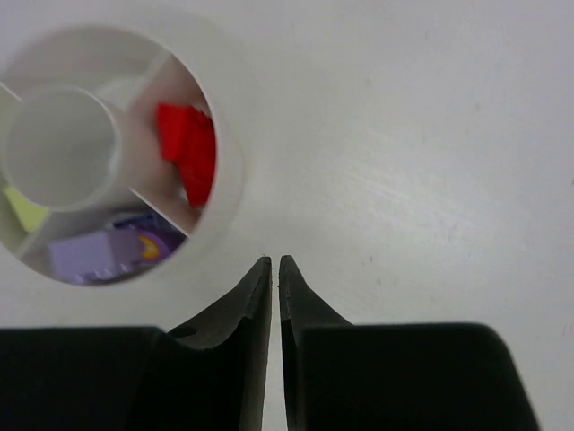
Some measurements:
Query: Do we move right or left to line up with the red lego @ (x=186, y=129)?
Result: Looks like left.
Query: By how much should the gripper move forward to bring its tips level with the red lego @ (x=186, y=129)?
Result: 9.4 centimeters from the fingertips.
